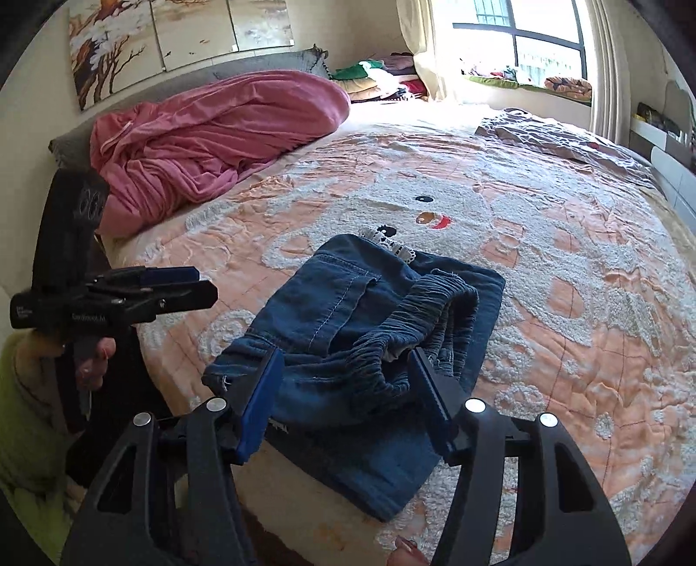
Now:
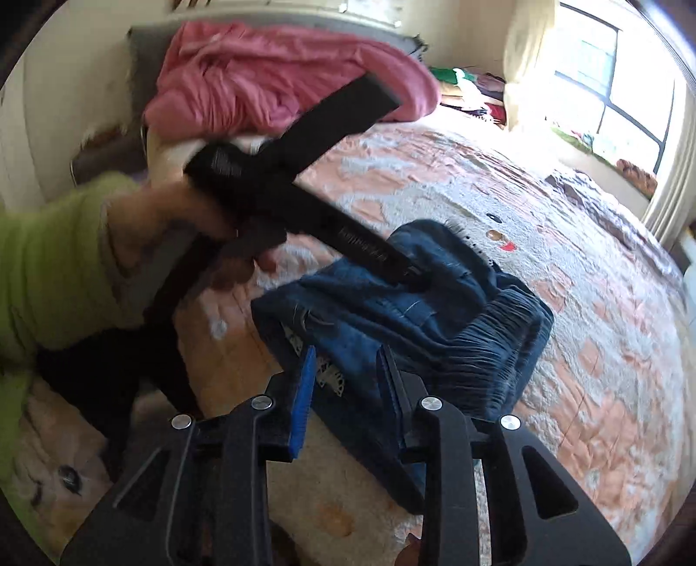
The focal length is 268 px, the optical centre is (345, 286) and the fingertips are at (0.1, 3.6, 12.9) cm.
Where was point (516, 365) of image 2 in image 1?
[452, 347]
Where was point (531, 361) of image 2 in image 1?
[478, 336]
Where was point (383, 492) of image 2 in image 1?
[355, 508]
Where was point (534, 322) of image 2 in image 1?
[454, 300]
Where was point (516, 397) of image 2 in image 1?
[472, 379]
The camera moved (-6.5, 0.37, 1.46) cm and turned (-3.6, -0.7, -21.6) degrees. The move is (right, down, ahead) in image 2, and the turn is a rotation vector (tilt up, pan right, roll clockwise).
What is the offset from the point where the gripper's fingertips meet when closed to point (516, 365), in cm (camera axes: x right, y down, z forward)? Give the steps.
Match in image 1: (452, 347)
Lens distortion: too large to triangulate
Estimated depth ~ 15.6 cm
Right of the camera ~ 12.1 cm
Down from the camera ~ 5.6 cm
Offset = (right, down, depth) - fingertips = (12.1, 5.6, 15.6) - (0.1, 3.6, 12.9) = (12.0, 2.0, 2.7) cm
Between the fingers? no
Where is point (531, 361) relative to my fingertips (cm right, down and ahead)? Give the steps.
Match in image 1: (478, 336)
Lens distortion: too large to triangulate
Estimated depth ~ 17.3 cm
Right of the camera ~ 15.2 cm
Down from the camera ~ 6.1 cm
Offset = (right, down, depth) - fingertips = (15.2, 6.1, 17.3) - (0.1, 3.6, 12.9) = (15.1, 2.5, 4.4) cm
Between the fingers? no
